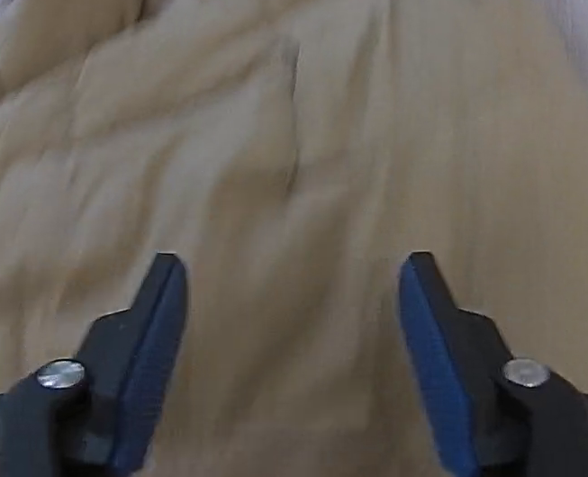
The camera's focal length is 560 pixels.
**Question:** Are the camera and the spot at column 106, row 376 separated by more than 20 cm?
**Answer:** No.

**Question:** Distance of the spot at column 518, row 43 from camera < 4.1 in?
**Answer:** No.

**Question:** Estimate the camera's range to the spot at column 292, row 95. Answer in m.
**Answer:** About 0.184 m.

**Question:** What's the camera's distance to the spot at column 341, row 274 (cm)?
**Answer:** Looks like 16.2 cm.

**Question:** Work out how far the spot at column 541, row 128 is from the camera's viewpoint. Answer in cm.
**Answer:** About 15.7 cm.

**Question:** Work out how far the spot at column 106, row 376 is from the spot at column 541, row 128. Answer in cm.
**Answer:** My estimate is 14.1 cm.

